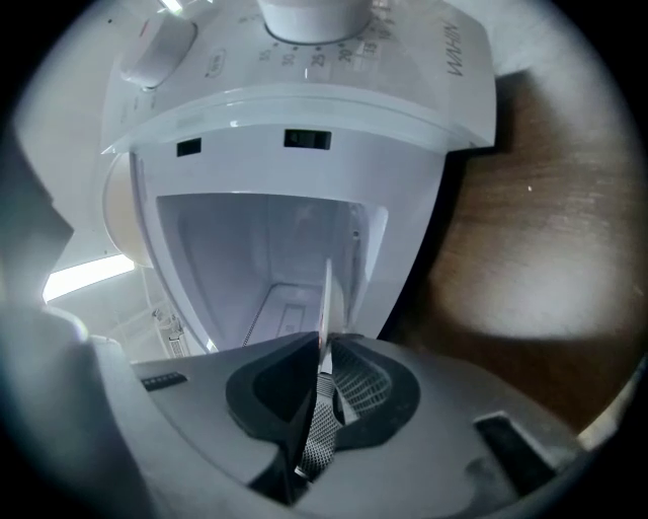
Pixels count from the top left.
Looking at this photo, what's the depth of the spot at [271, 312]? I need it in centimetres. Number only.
34.9
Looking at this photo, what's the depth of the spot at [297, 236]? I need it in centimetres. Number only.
37.4
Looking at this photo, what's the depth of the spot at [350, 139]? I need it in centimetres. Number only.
6.6
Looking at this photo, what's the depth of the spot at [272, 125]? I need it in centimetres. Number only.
6.2
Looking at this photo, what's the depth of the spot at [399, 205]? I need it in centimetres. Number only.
8.1
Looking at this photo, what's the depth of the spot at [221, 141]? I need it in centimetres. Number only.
6.5
